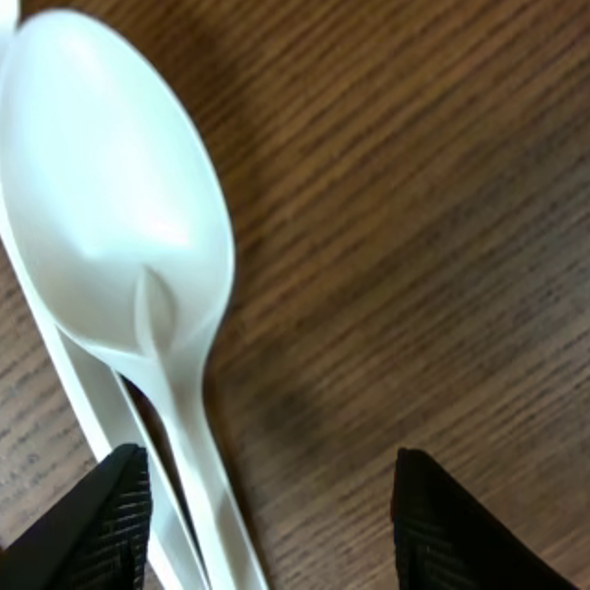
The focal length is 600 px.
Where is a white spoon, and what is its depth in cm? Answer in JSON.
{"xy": [110, 189], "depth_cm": 9.9}
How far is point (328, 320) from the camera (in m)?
0.114
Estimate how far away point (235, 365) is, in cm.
11.5
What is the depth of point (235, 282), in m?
0.114
